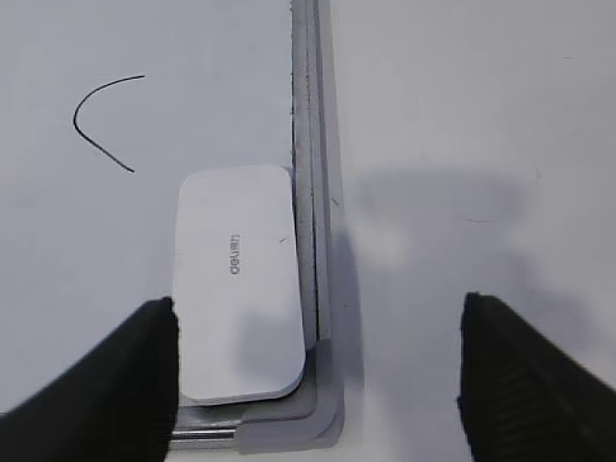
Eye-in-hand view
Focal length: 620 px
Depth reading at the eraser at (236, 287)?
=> ~30 centimeters.
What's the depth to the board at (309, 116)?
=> ~40 centimeters.
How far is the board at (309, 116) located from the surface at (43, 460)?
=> ~34 centimeters.
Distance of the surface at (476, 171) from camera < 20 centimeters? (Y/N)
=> N.
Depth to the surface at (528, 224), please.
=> ~36 centimeters.
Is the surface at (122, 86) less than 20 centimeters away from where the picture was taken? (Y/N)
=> N.
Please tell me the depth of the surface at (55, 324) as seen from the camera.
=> ~32 centimeters.
